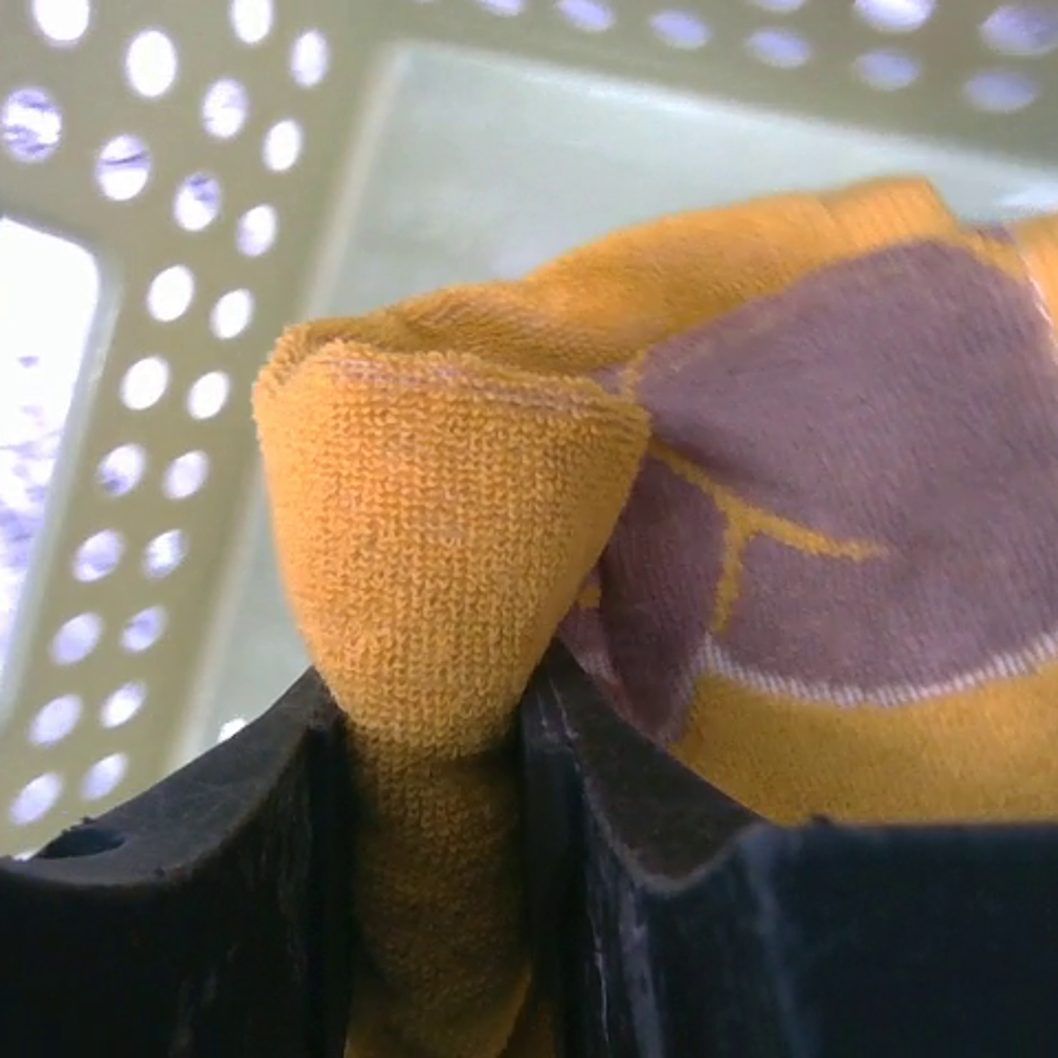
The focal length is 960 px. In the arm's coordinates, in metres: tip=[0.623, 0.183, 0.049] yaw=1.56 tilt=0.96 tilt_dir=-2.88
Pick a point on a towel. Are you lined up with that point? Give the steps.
Towel: pixel (832, 452)
Going straight down, the gripper lands at: (487, 644)
Error right in the picture: about 0.057 m
Error up in the picture: about 0.030 m
Picture right, in the arm's axes = (cos(yaw), sin(yaw)) = (cos(1.56), sin(1.56)) = (0.011, 1.000)
Picture up, in the arm's axes = (-sin(yaw), cos(yaw)) = (-1.000, 0.011)
Move = error right * picture right + error up * picture up = 0.057 * (0.011, 1.000) + 0.030 * (-1.000, 0.011) = (-0.029, 0.057) m
New position = tip + move = (0.623, 0.183) + (-0.029, 0.057) = (0.594, 0.240) m
Distance to move = sqrt((-0.029)^2 + 0.057^2) = 0.064 m
Lined up (within 0.02 m)? 0.064 >= 0.02, so no
